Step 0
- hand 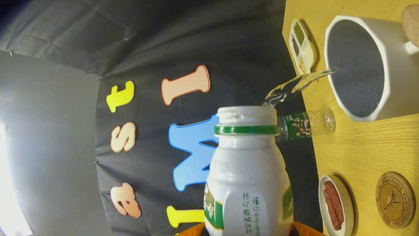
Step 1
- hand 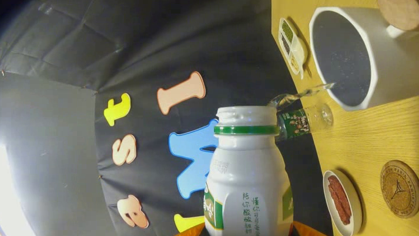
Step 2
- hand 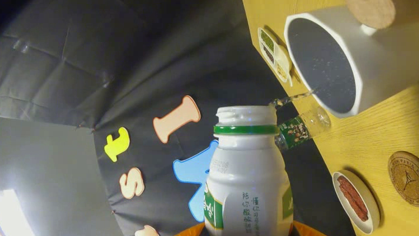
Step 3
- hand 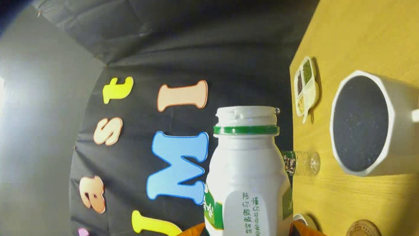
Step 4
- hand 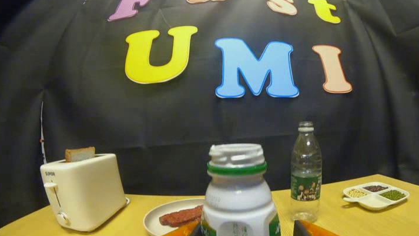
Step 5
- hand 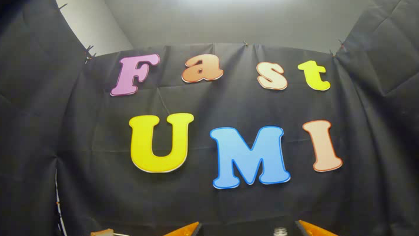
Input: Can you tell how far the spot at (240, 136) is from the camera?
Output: 83.8 cm.
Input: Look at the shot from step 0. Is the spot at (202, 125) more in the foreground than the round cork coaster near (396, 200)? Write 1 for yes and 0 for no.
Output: 0
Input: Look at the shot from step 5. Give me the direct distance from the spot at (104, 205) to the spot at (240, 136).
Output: Looks like 73.5 cm.
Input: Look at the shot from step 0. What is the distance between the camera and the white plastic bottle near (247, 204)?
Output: Looks like 9.1 cm.
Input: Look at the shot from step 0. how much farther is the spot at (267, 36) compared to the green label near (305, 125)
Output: Roughly 50.1 cm farther from the camera.
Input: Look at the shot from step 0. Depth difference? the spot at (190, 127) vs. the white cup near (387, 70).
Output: 84.7 cm.
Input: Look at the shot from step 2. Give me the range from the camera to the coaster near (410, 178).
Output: 10.9 cm or so.
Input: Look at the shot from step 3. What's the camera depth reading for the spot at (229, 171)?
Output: Around 10.0 cm.
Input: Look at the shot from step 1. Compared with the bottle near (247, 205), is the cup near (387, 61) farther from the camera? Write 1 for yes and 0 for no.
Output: 0
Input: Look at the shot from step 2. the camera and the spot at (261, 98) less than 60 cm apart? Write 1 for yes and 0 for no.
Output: 0
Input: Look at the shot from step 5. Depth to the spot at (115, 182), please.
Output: That's 75.1 cm.
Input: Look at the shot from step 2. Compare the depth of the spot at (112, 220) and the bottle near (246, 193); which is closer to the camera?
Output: Going with the bottle near (246, 193).
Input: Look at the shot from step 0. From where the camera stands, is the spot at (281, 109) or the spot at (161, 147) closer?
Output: The spot at (281, 109) is closer.
